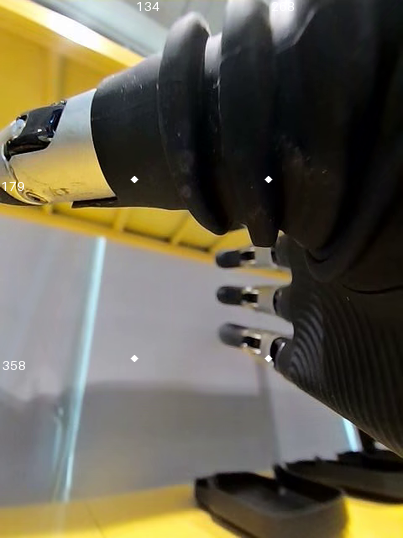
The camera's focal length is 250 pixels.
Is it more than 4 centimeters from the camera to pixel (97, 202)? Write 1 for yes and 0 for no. 1
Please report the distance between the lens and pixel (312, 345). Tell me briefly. Somewhere near 9 centimeters.
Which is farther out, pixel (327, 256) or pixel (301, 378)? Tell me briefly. Pixel (301, 378).
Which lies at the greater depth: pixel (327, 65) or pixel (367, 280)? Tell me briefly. pixel (367, 280)
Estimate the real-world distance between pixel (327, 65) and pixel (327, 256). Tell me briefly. That's roughly 4 centimeters.
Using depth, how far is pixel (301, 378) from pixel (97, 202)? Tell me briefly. ~9 centimeters
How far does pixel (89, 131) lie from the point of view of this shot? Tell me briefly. 6 centimeters from the camera.
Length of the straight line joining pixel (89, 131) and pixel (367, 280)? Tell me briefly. Approximately 7 centimeters.
